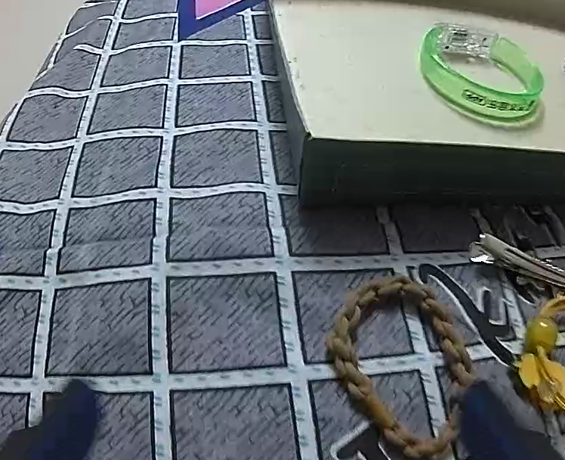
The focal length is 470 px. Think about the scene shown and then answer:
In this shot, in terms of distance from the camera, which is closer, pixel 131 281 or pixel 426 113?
pixel 131 281

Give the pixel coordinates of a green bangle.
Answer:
(485, 78)

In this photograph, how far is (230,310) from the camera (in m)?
0.154

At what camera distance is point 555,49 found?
0.293 m

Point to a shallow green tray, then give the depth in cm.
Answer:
(500, 184), 17.9 cm

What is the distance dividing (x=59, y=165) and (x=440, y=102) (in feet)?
0.627

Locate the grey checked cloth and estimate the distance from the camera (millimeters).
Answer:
[137,311], 151 millimeters

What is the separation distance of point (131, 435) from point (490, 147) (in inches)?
6.26

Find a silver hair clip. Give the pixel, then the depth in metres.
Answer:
(530, 262), 0.165 metres

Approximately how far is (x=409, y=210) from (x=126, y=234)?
112 mm

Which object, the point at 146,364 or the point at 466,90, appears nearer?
the point at 146,364

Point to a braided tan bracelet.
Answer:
(398, 371)

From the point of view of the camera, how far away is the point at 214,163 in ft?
0.643

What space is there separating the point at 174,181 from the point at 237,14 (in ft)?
0.500

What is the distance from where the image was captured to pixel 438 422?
13.4 cm

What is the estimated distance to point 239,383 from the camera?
0.458 ft

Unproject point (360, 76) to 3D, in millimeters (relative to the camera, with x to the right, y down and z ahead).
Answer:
(42, -83, 240)

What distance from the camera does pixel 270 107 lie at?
0.725ft

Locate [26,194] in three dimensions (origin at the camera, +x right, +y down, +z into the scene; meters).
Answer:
(-0.111, -0.017, 0.180)

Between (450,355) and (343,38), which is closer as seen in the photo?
(450,355)

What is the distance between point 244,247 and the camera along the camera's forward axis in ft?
0.555

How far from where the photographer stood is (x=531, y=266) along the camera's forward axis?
6.48 inches
